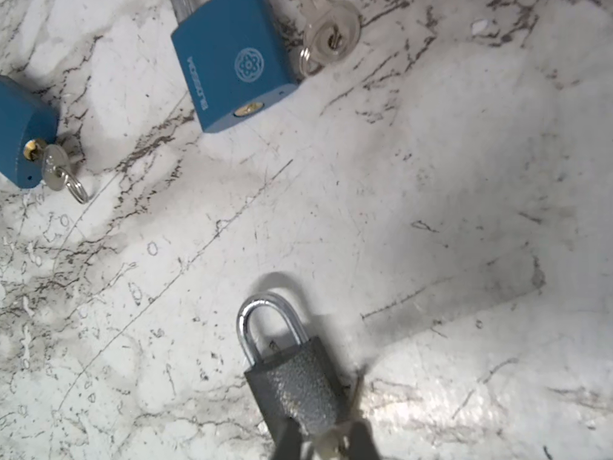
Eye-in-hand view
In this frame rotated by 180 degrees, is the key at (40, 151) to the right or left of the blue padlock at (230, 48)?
right
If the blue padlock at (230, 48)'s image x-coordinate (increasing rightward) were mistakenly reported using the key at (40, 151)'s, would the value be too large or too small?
too small
